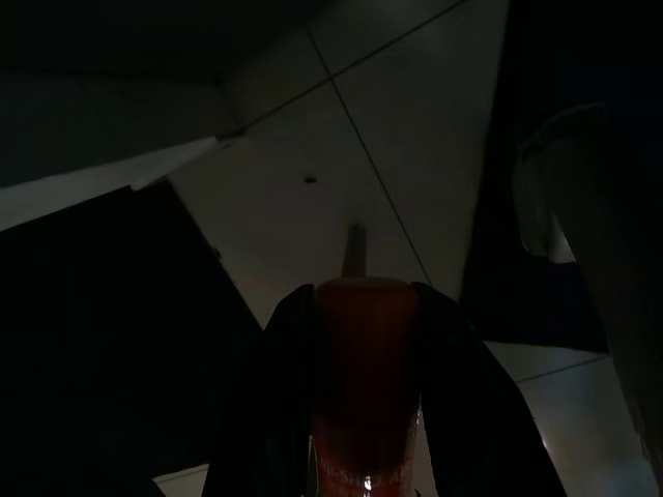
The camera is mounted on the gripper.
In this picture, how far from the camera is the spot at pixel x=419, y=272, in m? 0.727 meters
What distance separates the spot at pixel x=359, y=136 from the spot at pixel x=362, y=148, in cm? 2.1 centimeters
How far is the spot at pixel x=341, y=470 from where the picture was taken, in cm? 9.6 centimeters
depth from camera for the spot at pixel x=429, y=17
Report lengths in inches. 23.8 inches
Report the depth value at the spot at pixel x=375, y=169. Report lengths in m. 0.720 meters
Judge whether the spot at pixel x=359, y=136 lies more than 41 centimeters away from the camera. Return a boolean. True
